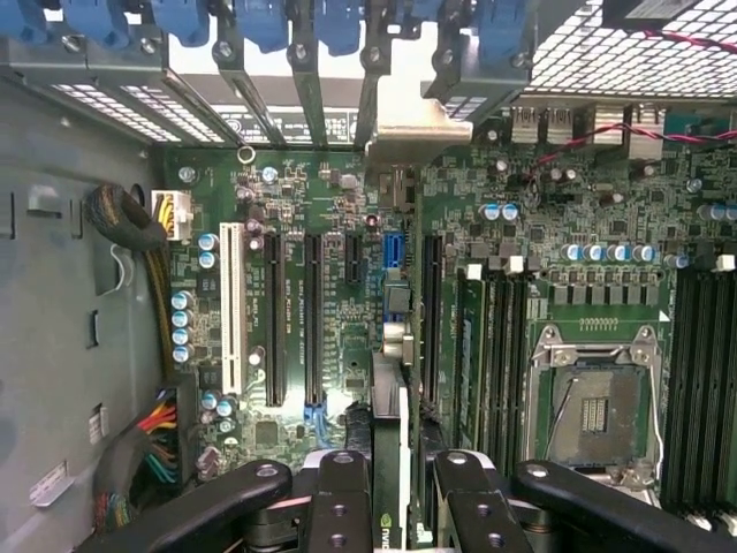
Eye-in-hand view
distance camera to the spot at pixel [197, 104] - 159 millimeters
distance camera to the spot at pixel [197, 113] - 167 millimeters
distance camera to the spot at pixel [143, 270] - 222 millimeters
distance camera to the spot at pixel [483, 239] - 241 millimeters
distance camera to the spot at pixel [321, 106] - 162 millimeters
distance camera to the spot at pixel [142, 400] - 217 millimeters
